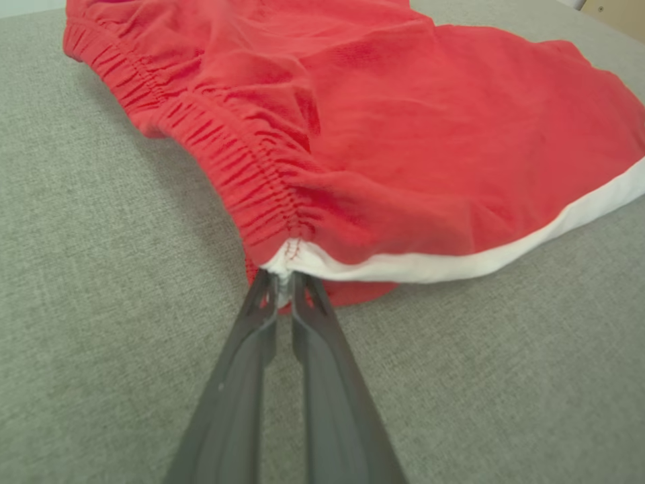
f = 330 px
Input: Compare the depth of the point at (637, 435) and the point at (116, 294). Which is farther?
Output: point at (637, 435)
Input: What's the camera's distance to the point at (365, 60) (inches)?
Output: 7.2
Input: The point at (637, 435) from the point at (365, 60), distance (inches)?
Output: 8.0
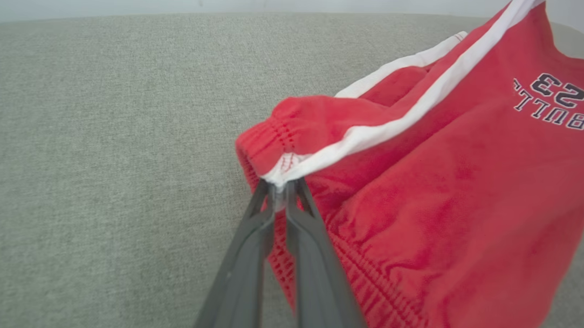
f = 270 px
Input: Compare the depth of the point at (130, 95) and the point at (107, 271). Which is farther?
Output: point at (130, 95)
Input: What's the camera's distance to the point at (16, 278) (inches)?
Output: 3.9
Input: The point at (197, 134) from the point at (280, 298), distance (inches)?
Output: 3.8
